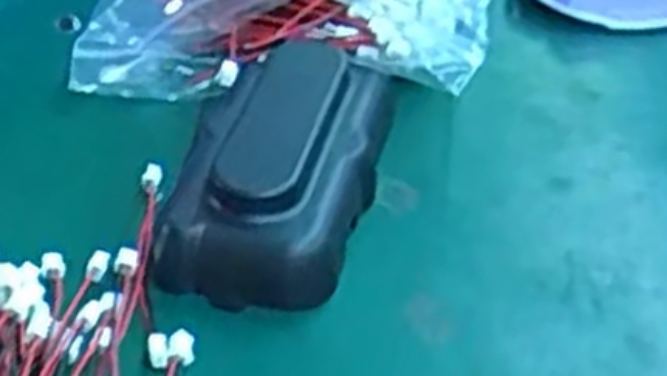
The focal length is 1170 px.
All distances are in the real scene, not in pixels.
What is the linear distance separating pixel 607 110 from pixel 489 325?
11.6 cm

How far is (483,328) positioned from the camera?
0.31 m

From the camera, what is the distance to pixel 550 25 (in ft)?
1.43

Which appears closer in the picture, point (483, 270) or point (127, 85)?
point (483, 270)

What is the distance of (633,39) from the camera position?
0.43 meters

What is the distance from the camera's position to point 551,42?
0.43m

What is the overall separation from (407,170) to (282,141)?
53mm

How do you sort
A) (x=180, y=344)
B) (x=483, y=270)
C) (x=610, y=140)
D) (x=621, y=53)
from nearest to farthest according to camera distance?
(x=180, y=344) < (x=483, y=270) < (x=610, y=140) < (x=621, y=53)

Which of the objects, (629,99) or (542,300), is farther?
(629,99)

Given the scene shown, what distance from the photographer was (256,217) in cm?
31.1

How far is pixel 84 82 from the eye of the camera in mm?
390

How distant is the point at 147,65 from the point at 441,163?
0.10 meters

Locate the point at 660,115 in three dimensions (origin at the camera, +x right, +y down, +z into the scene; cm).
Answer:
(10.7, -2.4, 39.4)

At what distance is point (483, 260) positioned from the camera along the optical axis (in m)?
0.33

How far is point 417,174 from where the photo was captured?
14.27 inches

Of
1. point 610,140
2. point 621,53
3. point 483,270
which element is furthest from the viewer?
point 621,53

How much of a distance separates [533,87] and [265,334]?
0.482 ft

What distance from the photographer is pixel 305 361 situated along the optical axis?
0.30 m

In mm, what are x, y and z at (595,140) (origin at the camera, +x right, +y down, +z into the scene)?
(83, -15, 379)

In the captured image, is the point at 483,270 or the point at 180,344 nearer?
the point at 180,344

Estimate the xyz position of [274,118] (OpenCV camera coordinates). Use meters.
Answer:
(-0.017, -0.020, 0.339)

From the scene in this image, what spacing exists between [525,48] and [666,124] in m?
0.06

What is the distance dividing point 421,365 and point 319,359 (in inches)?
1.01
